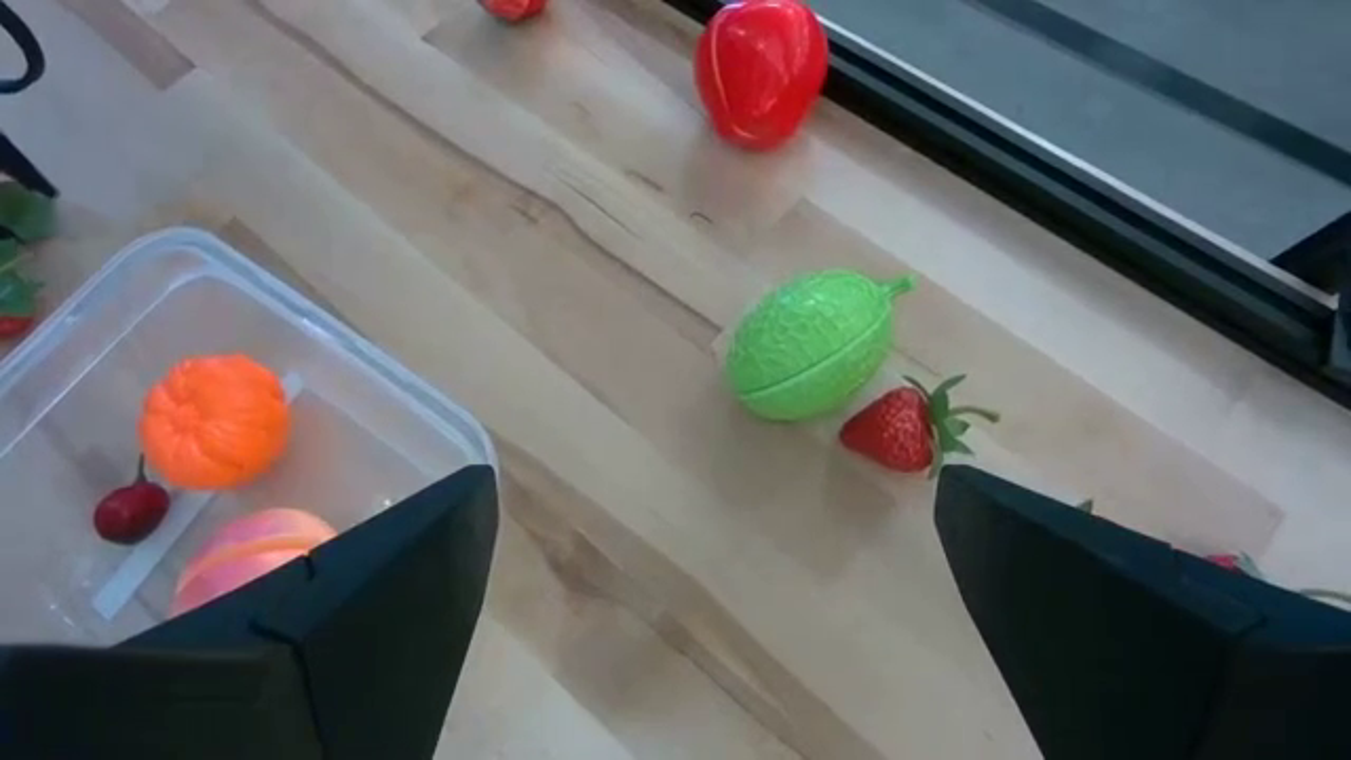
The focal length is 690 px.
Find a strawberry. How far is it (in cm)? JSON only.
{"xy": [898, 429], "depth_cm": 24.6}
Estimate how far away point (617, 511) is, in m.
0.270
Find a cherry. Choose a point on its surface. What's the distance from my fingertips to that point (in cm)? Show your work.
Where the fingertips would meet: at (739, 496), depth ≈ 10.9 cm
Cherry: at (134, 514), depth ≈ 26.2 cm
Ahead = object depth - fingertip depth = 26.2 - 10.9 = 15.3 cm
Right of the fingertips ≈ -21.8 cm
Down from the fingertips ≈ 3.3 cm
Distance = sqrt(ahead^2 + right^2 + down^2) = sqrt(15.3^2 + (-21.8)^2 + 3.3^2) = 26.8 cm
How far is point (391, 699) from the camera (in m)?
0.072
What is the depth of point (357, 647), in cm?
6.5
